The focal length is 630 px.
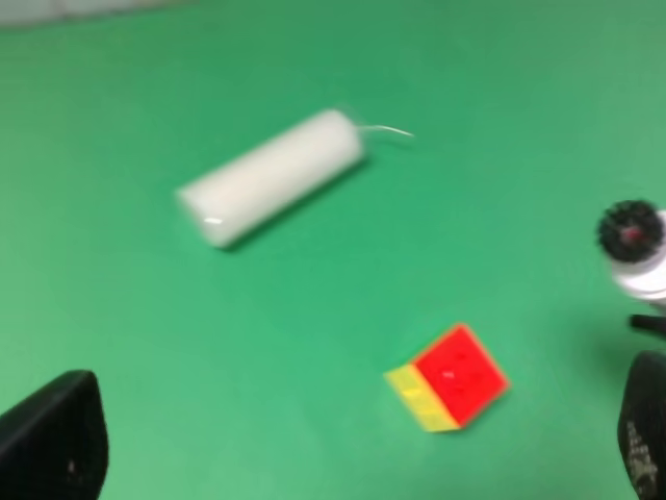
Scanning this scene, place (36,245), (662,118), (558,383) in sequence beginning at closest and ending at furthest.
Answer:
(36,245), (558,383), (662,118)

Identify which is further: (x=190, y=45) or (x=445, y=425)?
(x=190, y=45)

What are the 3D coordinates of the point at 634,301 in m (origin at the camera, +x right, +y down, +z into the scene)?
(0.283, 0.051, 0.599)

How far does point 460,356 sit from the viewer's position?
47.3 cm

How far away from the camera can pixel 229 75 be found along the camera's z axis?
55.7cm

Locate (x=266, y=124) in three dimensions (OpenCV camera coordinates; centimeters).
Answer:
(-5.7, -10.6, 55.2)

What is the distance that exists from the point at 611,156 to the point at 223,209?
0.41m

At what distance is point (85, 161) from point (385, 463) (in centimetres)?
32.9

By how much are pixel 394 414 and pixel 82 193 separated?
29.7 centimetres

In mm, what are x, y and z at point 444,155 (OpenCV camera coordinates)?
(106, -85, 596)

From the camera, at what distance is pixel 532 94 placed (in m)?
0.65

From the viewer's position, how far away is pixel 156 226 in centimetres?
49.6

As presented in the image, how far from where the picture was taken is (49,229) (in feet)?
1.55

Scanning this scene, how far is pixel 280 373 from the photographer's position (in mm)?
488

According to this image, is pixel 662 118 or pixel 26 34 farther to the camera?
pixel 662 118

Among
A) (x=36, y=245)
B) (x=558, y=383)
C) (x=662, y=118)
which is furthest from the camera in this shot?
(x=662, y=118)

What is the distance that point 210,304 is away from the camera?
1.606 feet

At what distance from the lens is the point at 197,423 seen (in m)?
0.46

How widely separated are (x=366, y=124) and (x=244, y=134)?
0.379 feet

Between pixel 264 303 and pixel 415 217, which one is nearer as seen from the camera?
pixel 264 303

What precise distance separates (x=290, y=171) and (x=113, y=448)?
23.8 centimetres

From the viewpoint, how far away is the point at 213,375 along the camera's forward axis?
0.47m

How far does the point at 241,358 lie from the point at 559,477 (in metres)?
0.28
